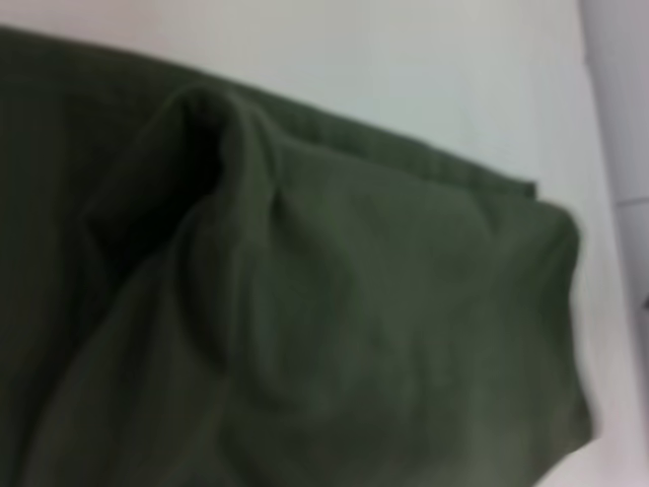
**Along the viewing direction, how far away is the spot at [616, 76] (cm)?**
87.1

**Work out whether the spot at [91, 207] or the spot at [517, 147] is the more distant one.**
spot at [517, 147]

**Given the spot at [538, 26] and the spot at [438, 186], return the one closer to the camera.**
spot at [438, 186]

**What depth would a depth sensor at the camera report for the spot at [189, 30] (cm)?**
25.7

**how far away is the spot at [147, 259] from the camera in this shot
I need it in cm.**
22.7

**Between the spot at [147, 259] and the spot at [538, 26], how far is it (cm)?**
60.8

